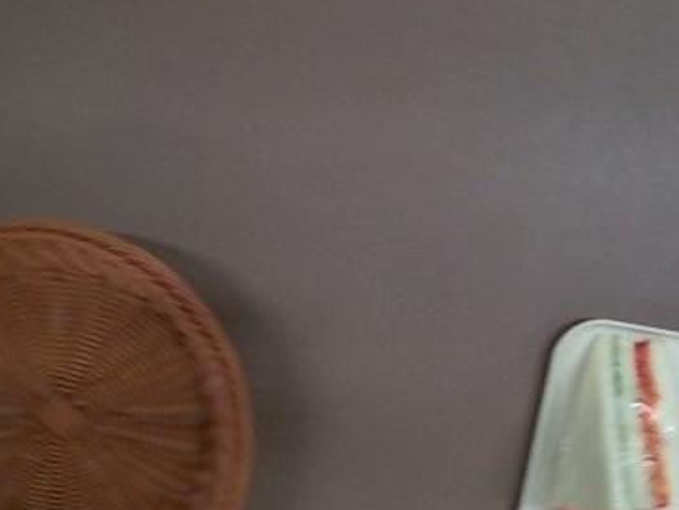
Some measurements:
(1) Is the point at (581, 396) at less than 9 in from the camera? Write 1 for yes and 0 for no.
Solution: 0
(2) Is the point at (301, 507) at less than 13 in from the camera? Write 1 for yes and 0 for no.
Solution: 0
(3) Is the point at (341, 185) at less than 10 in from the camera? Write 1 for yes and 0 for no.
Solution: 0
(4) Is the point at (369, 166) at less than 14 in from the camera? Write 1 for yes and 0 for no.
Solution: 0
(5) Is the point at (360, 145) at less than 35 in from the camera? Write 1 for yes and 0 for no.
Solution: 1
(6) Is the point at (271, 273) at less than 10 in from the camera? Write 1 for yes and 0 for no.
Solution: 0
